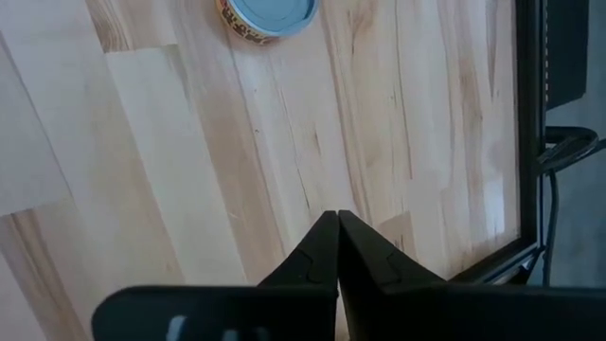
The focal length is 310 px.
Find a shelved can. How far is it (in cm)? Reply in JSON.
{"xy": [263, 20], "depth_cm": 20.4}
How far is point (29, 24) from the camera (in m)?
0.174
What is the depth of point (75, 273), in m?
0.200
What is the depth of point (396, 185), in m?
0.308
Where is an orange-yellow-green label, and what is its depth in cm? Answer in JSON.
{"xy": [244, 31], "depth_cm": 20.9}
